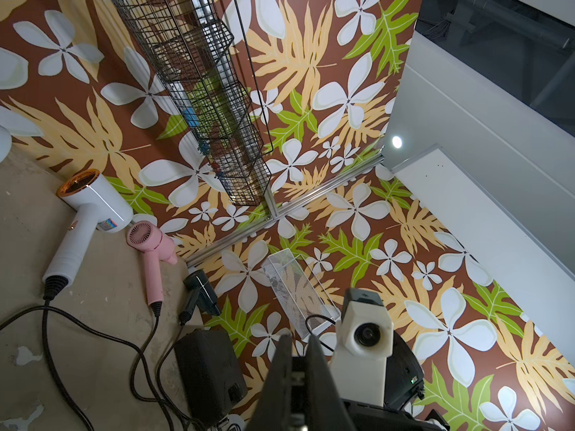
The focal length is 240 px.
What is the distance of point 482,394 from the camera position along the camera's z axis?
66.6cm

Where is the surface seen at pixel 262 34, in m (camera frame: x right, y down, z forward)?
(-0.052, -0.356, 0.506)

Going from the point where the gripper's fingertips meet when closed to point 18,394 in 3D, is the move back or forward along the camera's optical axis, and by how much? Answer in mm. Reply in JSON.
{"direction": "forward", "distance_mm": 189}

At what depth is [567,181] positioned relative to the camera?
4.465ft

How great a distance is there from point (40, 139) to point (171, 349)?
1.563 ft

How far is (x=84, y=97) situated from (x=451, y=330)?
1089 mm

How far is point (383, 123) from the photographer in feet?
3.059

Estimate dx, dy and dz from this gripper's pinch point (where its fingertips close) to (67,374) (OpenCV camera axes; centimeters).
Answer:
(-29.8, 15.0, 24.6)

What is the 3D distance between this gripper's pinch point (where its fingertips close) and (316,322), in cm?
77.8

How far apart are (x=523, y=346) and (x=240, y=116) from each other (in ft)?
3.365

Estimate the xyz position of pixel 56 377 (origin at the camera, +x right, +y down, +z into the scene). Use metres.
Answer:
(-0.289, 0.191, 0.324)

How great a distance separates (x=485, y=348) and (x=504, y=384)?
0.294 feet

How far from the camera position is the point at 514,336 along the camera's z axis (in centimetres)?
71.0

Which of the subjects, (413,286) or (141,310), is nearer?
(141,310)

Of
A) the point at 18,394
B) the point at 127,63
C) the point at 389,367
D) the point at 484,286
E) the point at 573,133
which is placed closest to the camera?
the point at 389,367

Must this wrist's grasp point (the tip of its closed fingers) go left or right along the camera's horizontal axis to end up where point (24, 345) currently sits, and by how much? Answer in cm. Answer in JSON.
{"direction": "left", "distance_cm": 32.1}

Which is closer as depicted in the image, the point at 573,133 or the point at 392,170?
the point at 392,170

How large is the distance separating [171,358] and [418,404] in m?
0.682

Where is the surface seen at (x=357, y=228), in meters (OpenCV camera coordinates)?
(0.287, 0.047, 0.964)

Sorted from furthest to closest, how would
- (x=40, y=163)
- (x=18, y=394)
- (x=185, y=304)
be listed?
(x=185, y=304)
(x=40, y=163)
(x=18, y=394)

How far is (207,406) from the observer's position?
54.6cm

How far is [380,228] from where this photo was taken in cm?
94.5

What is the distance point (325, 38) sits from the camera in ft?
1.877

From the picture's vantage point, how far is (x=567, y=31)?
50.94 inches

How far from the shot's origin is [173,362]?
22.72 inches

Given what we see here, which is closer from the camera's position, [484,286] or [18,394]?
[18,394]

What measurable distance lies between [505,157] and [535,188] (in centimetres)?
26.8
